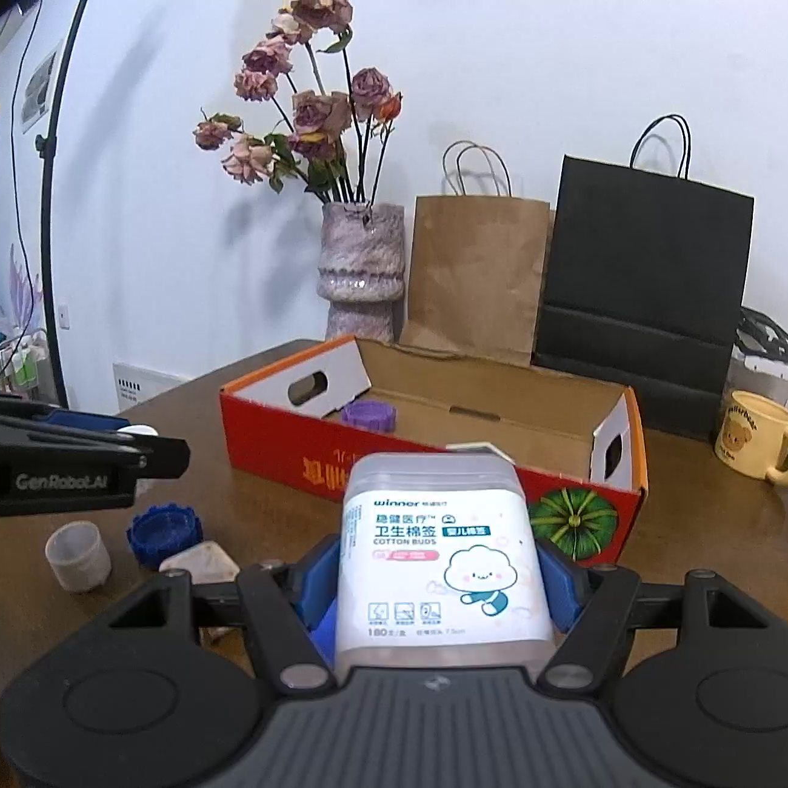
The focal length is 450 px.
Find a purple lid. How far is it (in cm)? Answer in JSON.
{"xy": [371, 414], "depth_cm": 44.8}
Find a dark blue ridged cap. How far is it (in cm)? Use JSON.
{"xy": [170, 529], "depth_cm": 26.7}
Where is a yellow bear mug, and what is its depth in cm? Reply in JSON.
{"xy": [756, 439], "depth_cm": 42.7}
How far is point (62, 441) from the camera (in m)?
0.09
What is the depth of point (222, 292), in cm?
85.9
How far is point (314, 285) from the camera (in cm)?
78.0
